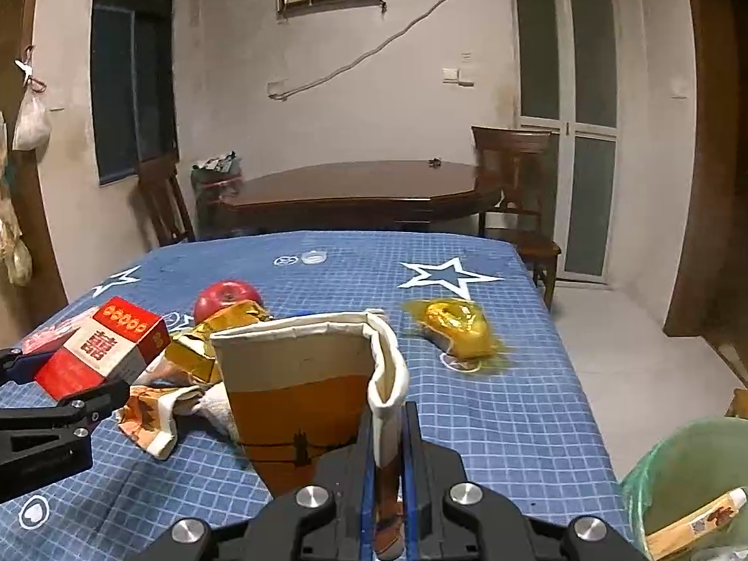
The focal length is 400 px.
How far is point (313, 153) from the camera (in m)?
2.106
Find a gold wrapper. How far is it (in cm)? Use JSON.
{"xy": [457, 325], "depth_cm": 38.3}
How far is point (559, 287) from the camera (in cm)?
226.9
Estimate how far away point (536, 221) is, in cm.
193.8
